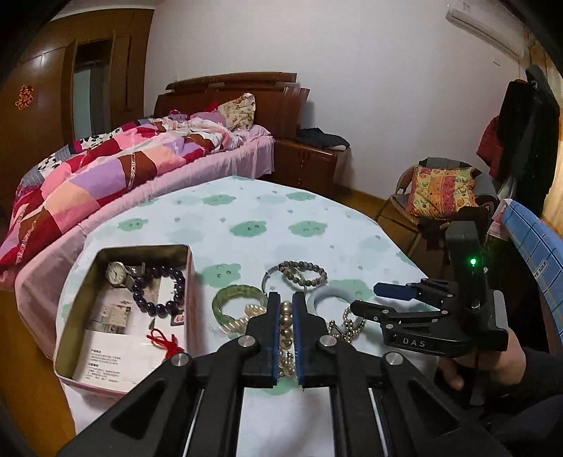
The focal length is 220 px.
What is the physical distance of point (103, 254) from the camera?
0.23 m

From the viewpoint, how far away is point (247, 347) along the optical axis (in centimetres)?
7.5

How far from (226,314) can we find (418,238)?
3.178ft

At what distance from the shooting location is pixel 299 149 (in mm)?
1566

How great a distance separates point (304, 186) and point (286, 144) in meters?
0.38

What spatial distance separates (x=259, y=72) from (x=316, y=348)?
2.28 m

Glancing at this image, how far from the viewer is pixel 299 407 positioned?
16.1cm

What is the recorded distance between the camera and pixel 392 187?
5.799 feet

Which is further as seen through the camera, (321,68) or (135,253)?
(321,68)

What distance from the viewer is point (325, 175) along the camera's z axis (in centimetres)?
158.0

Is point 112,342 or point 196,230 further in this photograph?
point 196,230

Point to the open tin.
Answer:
(70,316)

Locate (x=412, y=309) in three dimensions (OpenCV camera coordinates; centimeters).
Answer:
(18.3, 9.5, 25.9)

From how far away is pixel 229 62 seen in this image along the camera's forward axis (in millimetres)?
1660

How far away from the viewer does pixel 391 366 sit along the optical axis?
61 millimetres

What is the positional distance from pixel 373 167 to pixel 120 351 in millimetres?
2029

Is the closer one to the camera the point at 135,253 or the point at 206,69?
the point at 135,253

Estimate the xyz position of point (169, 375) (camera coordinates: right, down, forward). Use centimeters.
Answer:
(-3.9, 4.5, 5.6)
